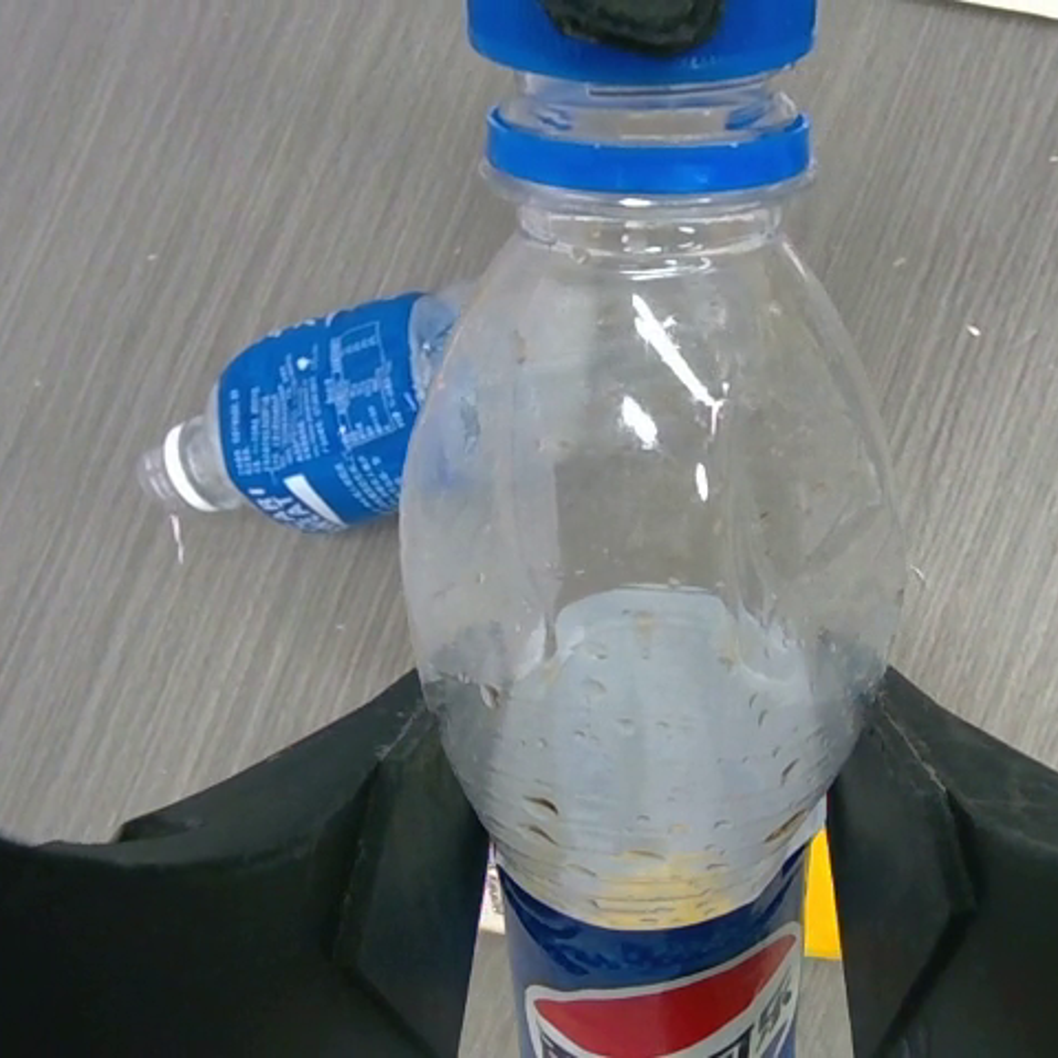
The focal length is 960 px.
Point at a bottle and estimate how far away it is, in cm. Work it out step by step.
Location: (292, 450)
Endpoints: (288, 329), (349, 525)
Apparent size = sqrt((349 - 288)^2 + (525 - 329)^2) = 205 px
True size ≈ 6.3 cm
Depth = focal length * true size / apparent size = 960 * 6.3 / 205 = 29.5 cm
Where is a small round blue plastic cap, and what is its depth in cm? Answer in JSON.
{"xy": [519, 45], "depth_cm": 7.6}
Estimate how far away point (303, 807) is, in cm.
7.7
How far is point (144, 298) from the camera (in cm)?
37.5
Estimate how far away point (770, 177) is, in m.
0.082
